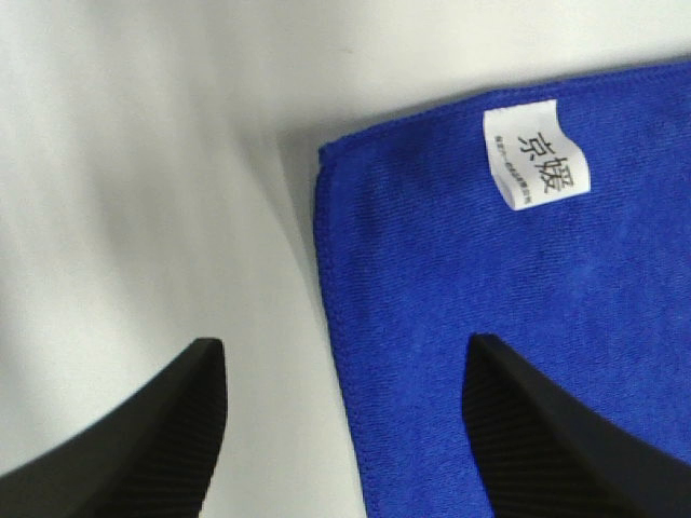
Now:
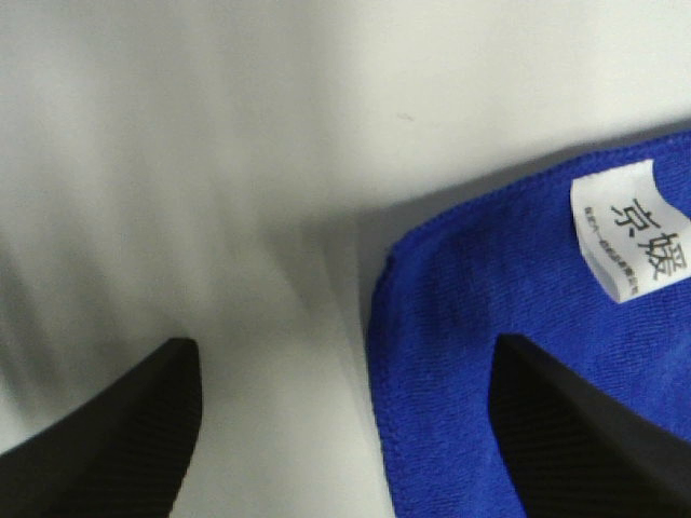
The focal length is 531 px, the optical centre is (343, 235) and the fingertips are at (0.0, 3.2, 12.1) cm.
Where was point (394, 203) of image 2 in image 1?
[336, 121]
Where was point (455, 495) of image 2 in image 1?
[389, 375]
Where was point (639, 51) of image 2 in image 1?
[545, 9]
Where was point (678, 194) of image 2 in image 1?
[580, 132]
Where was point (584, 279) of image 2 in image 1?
[498, 200]
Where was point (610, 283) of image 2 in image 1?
[509, 194]
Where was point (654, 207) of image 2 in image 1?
[554, 139]
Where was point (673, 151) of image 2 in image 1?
[572, 94]
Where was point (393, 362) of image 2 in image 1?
[337, 254]
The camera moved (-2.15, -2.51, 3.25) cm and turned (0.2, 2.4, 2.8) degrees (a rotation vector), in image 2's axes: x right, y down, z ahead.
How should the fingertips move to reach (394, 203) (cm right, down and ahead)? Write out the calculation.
In image 1: (336, 121)
Lens distortion: small
Without the rotation = (336, 121) rotated by (-0.2, -2.4, -2.8) degrees = (308, 124)
Disparity in x = 308 − 394 = -86 px
Pixels from centre = 308 − 343 = -35 px
Depth = (focal length × move right − pixels from centre × move ahead) / disparity = (531 × (-2.15) − (-35) × 3.25) / (-86) = (-1141.65 − (-113.75)) / (-86) = -1027.9 / (-86) = 12.0 cm
Right of the camera = (x − centre x) × depth / focal length = (394 − 343) × 12.0 / 531 = 1.2 cm
Down from the camera = (y − centre y) × depth / focal length = (203 − 235) × 12.0 / 531 = -0.7 cm
Offset = (right, down, depth) − fingertips = (1.2, -0.7, 12.0) − (0.0, 3.2, 12.1) = (1.2, -3.9, -0.1) cm
Would closing now pinch that exact spot? no
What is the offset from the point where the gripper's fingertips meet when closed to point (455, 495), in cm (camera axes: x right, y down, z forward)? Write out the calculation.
In image 1: (389, 375)
Lens distortion: small
Without the rotation = (389, 375) rotated by (-0.2, -2.4, -2.8) degrees = (374, 375)
Disparity in y = 375 − 495 = -120 px
Pixels from centre = 375 − 235 = 140 px
Depth = (focal length × move down − pixels from centre × move ahead) / disparity = (531 × (-2.51) − 140 × 3.25) / (-120) = (-1332.81 − 455) / (-120) = -1787.81 / (-120) = 14.9 cm
Right of the camera = (x − centre x) × depth / focal length = (455 − 343) × 14.9 / 531 = 3.1 cm
Down from the camera = (y − centre y) × depth / focal length = (495 − 235) × 14.9 / 531 = 7.3 cm
Offset = (right, down, depth) − fingertips = (3.1, 7.3, 14.9) − (0.0, 3.2, 12.1) = (3.1, 4.1, 2.8) cm
Would closing now pinch that exact spot? no
